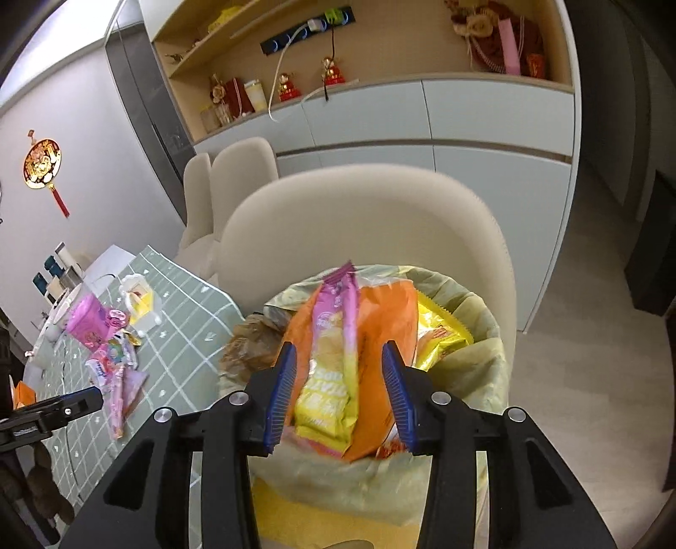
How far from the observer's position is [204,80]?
39.85 inches

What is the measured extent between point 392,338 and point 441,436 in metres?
0.108

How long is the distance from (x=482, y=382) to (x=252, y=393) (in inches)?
5.36

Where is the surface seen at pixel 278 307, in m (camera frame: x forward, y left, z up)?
(0.252, 0.060, -0.023)

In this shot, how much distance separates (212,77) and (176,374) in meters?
1.587

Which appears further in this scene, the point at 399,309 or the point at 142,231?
the point at 142,231

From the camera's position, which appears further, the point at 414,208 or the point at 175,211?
the point at 175,211

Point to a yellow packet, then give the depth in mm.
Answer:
(444, 333), 195 mm

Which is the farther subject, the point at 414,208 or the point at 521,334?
the point at 521,334

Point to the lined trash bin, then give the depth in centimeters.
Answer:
[485,362], 15.1 centimeters

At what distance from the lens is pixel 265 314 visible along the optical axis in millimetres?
239

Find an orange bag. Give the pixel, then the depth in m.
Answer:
(392, 320), 0.177 m

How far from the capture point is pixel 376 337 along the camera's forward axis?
168mm

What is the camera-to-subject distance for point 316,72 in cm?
84.4

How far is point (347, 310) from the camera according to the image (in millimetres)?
166

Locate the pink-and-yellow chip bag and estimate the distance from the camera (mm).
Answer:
(333, 362), 178 mm

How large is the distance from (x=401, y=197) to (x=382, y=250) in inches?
2.29

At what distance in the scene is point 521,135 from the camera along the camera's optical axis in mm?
468

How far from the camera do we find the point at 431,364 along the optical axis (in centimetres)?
18.6

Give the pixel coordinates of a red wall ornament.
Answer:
(41,165)

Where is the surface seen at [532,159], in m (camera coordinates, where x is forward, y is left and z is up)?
(0.489, -0.510, 0.327)

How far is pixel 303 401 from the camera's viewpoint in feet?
0.549
